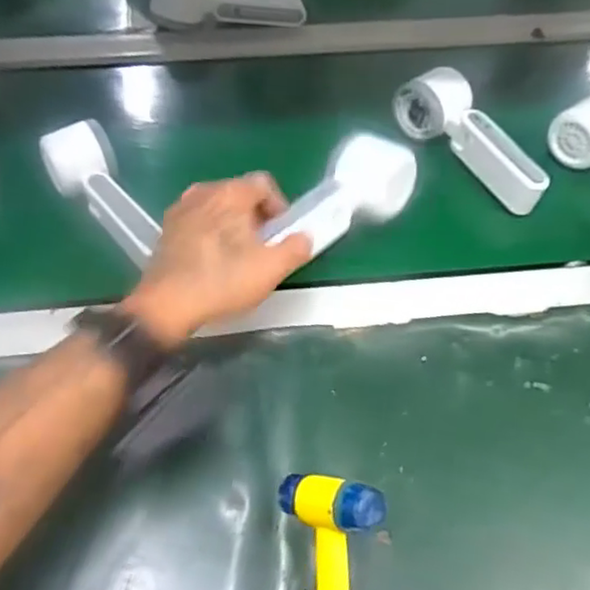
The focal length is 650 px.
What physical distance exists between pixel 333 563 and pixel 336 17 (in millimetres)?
870

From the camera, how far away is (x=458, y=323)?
53.1cm

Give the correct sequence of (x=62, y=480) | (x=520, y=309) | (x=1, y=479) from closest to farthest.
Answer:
(x=1, y=479) → (x=62, y=480) → (x=520, y=309)

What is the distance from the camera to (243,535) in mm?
417

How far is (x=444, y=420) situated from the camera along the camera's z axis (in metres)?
0.49

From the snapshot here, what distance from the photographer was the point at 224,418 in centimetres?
46.2

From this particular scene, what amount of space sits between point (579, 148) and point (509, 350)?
0.729 ft

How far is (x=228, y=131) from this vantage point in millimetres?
1331

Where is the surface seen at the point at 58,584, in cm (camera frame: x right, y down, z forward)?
(-15.6, 19.1, 41.2)

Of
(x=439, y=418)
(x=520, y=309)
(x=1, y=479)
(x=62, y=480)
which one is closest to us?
(x=1, y=479)

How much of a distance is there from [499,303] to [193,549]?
0.31 meters

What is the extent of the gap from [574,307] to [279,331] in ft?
0.79

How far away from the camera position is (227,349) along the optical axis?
19.11 inches

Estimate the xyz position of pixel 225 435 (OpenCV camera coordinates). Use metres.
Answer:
(-0.051, 0.101, 0.458)

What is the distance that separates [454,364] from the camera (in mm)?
510

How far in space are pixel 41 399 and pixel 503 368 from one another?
0.35 m

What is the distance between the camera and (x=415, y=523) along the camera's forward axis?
45.5 cm

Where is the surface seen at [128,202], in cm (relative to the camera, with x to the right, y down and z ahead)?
(-13.5, -7.4, 51.3)

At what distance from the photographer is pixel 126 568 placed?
41.5 centimetres

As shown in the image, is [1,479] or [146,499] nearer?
[1,479]

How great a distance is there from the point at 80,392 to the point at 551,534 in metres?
0.33

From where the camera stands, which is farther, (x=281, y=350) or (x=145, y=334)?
(x=281, y=350)

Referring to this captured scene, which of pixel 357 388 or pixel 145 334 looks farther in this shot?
pixel 357 388
